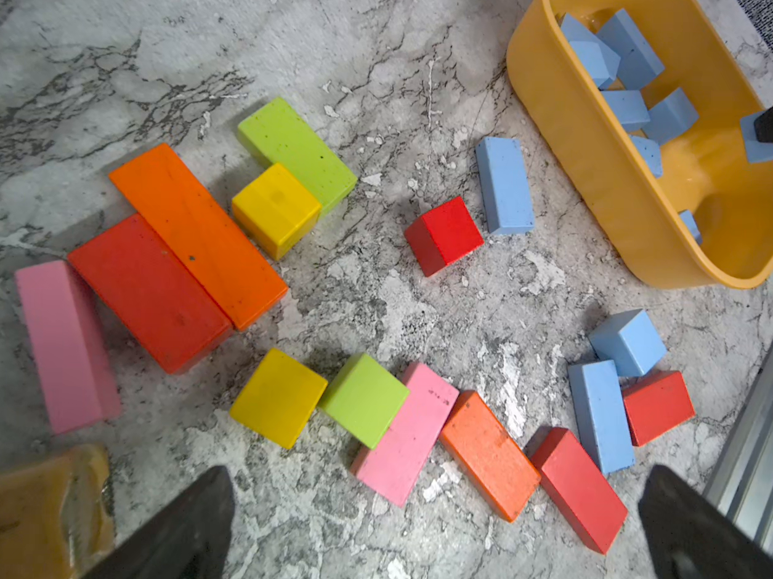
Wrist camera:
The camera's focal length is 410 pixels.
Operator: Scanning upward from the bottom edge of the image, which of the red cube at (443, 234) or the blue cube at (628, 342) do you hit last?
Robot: the red cube
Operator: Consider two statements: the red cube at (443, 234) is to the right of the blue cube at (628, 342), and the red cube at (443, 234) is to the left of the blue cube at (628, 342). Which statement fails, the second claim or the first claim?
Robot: the first claim
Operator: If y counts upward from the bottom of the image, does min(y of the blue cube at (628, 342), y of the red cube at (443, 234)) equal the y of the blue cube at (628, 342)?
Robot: yes
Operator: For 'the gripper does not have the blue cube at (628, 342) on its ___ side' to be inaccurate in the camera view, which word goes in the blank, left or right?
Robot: right
